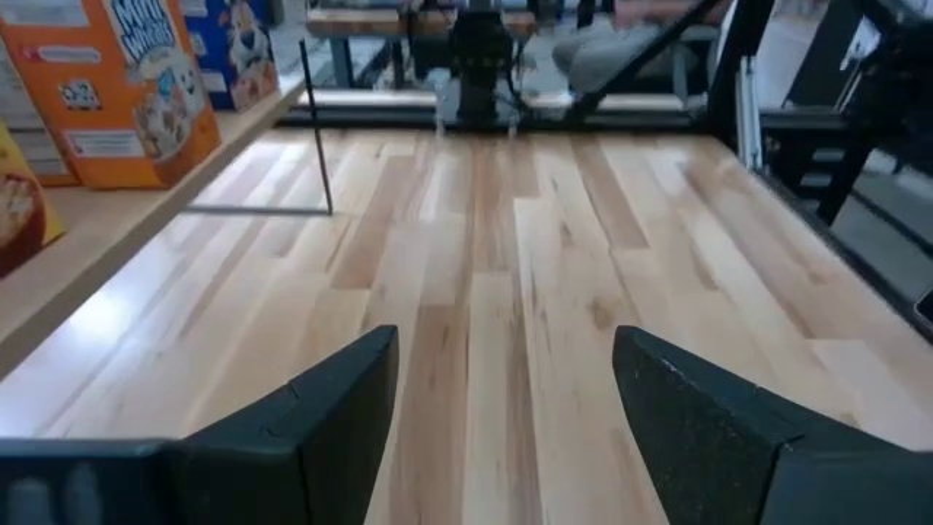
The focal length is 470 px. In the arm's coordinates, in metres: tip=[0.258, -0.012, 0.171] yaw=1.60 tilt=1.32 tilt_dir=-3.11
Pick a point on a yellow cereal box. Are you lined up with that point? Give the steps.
Yellow cereal box: at (31, 225)
Spot straight below the gripper: below the picture
Offset right in the picture: about -0.198 m
Offset up in the picture: about 0.097 m
Picture right, in the arm's axes = (cos(yaw), sin(yaw)) = (cos(1.60), sin(1.60)) = (-0.029, 1.000)
Picture up, in the arm's axes = (-sin(yaw), cos(yaw)) = (-1.000, -0.029)
Move = offset right * picture right + offset up * picture up = -0.198 * (-0.029, 1.000) + 0.097 * (-1.000, -0.029) = (-0.091, -0.201) m
Goal = tip + move = (0.258, -0.012) + (-0.091, -0.201) = (0.167, -0.213) m
Length of the move = sqrt((-0.091)^2 + (-0.201)^2) = 0.221 m
Lined up (within 0.02 m)? 0.221 >= 0.02, so no
